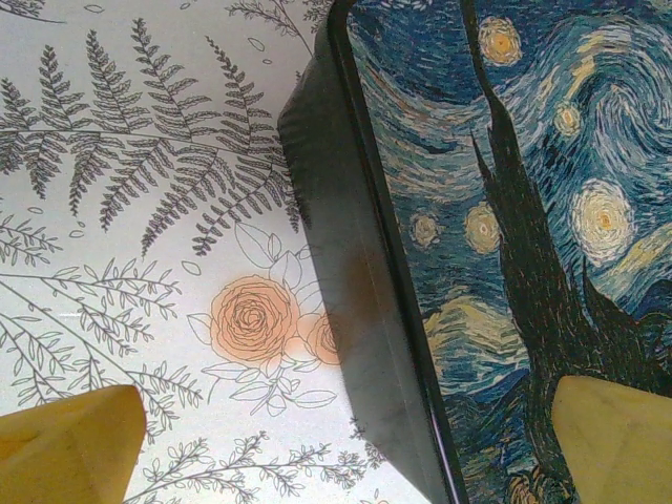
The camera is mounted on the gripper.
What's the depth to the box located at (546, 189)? 0.139 m
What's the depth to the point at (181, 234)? 0.179 m
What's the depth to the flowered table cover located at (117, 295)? 0.169 m
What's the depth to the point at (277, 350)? 0.191 m
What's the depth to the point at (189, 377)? 0.177 m
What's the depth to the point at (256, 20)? 0.195 m
